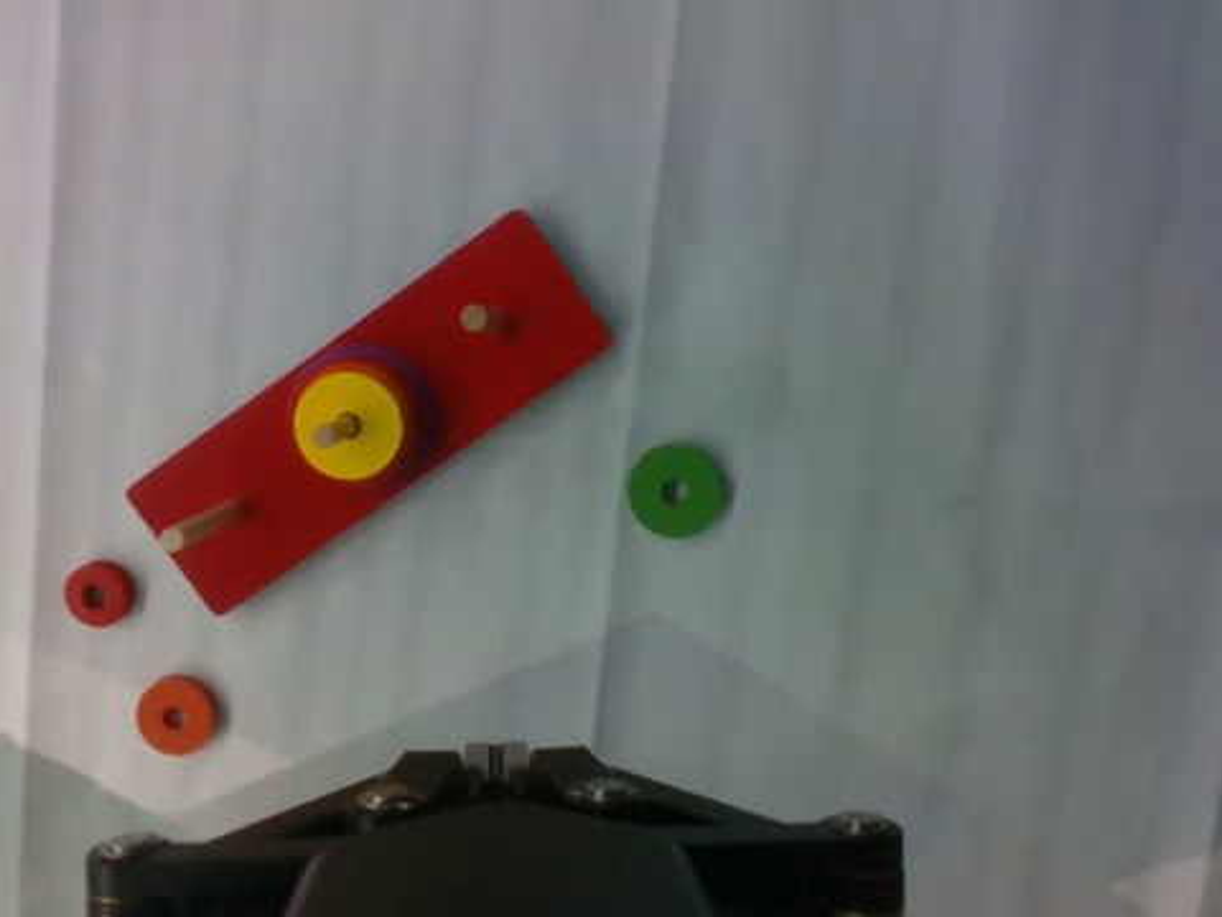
Sweeping upward from the bottom border of the picture, would the red disc at pixel (x=98, y=594) be reached before the yellow disc at pixel (x=347, y=393)? yes
Which direction should a lid resting on the red disc at pixel (x=98, y=594) be shifted in the image to cover the tiny green disc at pixel (x=675, y=482) instead, left or right? right
If someone meant to list the red disc at pixel (x=98, y=594) and the tiny green disc at pixel (x=675, y=482) from right to left but mistakenly went left to right, which would they name first, the red disc at pixel (x=98, y=594) or the tiny green disc at pixel (x=675, y=482)? the red disc
